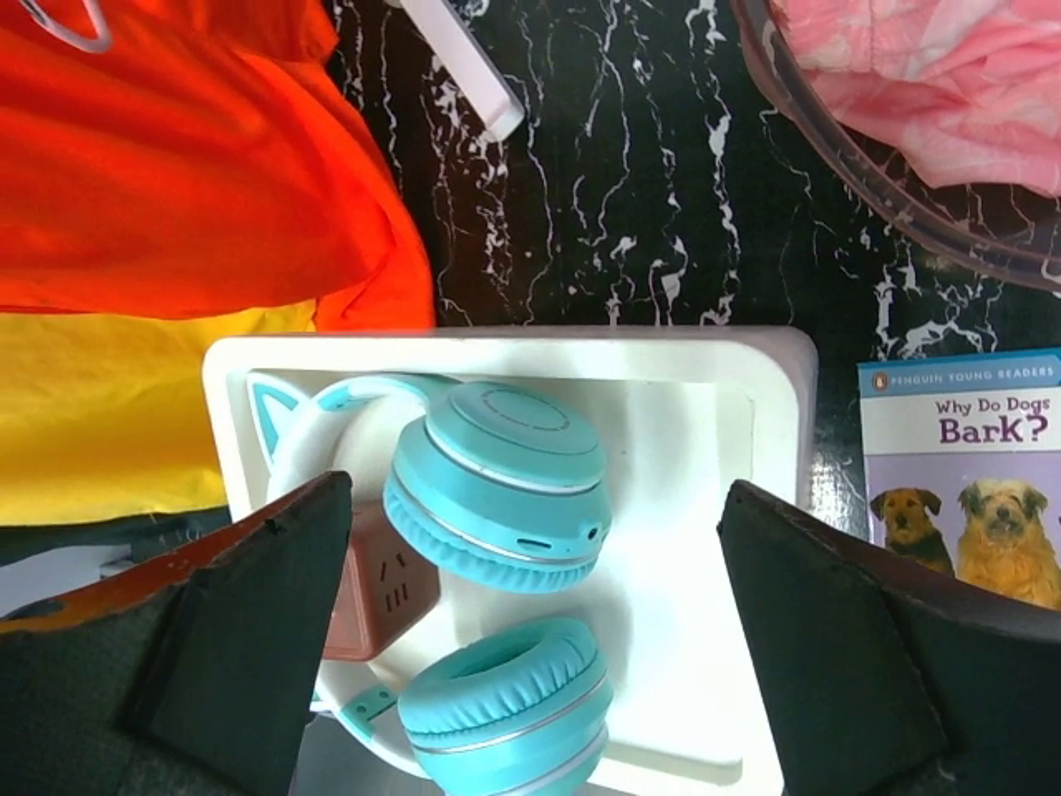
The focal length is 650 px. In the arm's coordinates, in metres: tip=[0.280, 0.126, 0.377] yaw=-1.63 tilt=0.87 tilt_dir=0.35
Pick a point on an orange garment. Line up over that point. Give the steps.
Orange garment: at (193, 174)
Spot straight below the gripper: (662, 428)
Gap right in the picture ≈ -0.337 m
Gap up in the picture ≈ 0.150 m
Picture right, in the arm's axes = (cos(yaw), sin(yaw)) = (cos(-1.63), sin(-1.63)) = (-0.059, -0.998)
Picture up, in the arm's axes = (-sin(yaw), cos(yaw)) = (0.998, -0.059)
Move = gap right × picture right + gap up × picture up = -0.337 × (-0.059, -0.998) + 0.150 × (0.998, -0.059) = (0.170, 0.327) m
Target = tip + move = (0.280, 0.126) + (0.170, 0.327) = (0.450, 0.453) m
Length of the move = √(0.170² + 0.327²) = 0.369 m
Lined up to begin with (within 0.02 m)? 0.369 ≥ 0.02, so no
